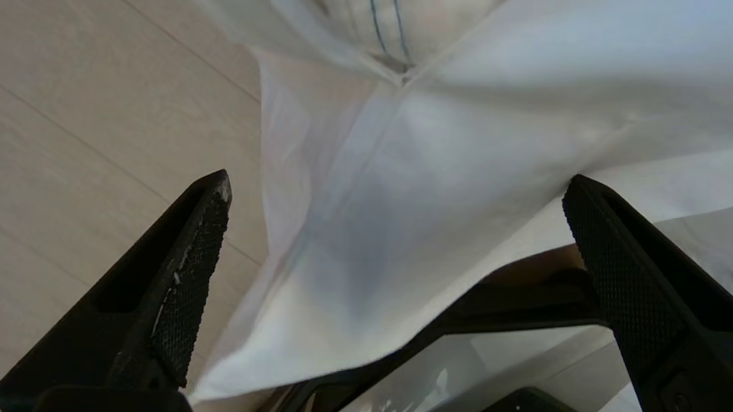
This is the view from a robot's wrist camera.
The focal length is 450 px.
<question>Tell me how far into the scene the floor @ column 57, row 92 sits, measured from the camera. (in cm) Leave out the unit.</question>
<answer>62.5</answer>
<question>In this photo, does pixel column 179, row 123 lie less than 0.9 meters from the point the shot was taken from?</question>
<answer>Yes</answer>
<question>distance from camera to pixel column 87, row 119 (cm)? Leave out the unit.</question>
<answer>63.8</answer>
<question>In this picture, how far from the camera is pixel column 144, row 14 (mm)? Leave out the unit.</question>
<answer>585</answer>
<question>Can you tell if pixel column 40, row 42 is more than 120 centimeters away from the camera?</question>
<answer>No</answer>
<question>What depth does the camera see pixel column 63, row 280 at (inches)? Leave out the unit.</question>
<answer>29.4</answer>
